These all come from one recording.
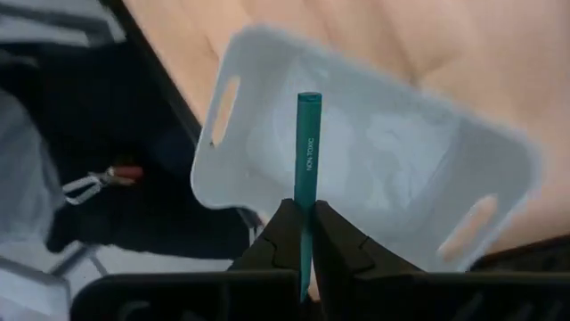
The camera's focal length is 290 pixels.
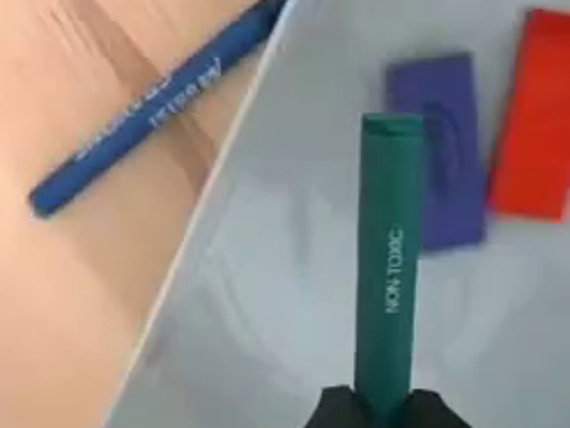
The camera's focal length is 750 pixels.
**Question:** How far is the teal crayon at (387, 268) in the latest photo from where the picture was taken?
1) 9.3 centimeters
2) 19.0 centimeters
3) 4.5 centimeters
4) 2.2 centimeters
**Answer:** 1)

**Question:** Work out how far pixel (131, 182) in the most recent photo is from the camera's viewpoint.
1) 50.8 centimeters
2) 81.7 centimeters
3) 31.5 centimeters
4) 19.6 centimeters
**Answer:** 4)

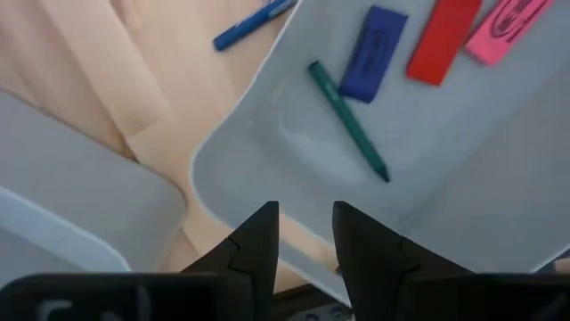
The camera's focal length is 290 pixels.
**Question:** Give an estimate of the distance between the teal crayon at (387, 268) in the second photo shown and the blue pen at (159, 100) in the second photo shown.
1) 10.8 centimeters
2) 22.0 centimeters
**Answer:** 1)

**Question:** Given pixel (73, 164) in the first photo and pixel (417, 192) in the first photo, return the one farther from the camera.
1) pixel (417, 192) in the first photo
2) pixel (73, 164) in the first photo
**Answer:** 2)

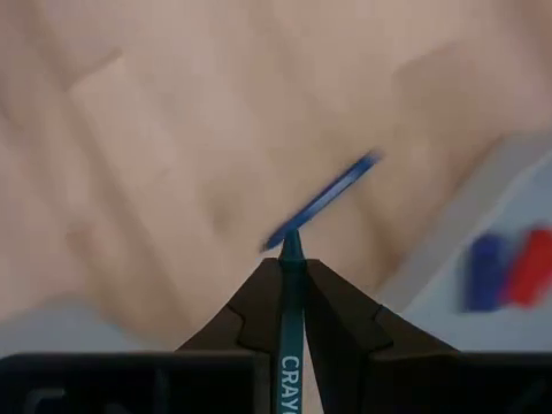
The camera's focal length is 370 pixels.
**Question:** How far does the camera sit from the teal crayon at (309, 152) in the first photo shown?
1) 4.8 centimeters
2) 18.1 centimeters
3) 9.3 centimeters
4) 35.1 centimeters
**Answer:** 3)

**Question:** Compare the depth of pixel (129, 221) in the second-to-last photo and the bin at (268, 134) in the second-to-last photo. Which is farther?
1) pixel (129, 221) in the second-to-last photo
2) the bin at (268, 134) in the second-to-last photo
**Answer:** 2)

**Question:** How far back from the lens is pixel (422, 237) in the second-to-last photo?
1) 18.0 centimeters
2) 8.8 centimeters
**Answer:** 1)

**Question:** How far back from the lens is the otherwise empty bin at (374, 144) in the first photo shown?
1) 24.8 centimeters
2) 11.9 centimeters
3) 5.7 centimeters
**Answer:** 1)

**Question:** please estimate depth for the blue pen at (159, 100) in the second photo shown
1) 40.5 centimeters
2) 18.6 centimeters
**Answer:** 2)

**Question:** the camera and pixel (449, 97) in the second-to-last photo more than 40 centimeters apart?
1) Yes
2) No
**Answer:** 2)

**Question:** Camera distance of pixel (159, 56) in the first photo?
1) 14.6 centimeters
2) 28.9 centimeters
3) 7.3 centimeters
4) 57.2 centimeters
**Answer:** 2)

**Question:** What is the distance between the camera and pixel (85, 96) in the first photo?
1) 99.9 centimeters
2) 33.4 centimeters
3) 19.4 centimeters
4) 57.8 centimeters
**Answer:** 2)

